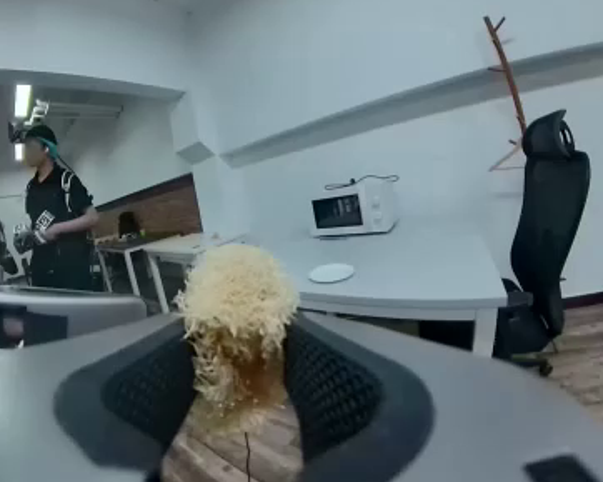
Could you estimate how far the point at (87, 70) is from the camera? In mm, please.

1095 millimetres.

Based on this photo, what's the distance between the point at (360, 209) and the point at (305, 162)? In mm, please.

790 millimetres.

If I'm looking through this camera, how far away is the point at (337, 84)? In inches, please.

58 inches.

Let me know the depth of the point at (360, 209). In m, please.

1.29 metres.

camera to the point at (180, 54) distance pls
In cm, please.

177 centimetres.

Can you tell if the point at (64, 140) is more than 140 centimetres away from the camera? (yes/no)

Yes.

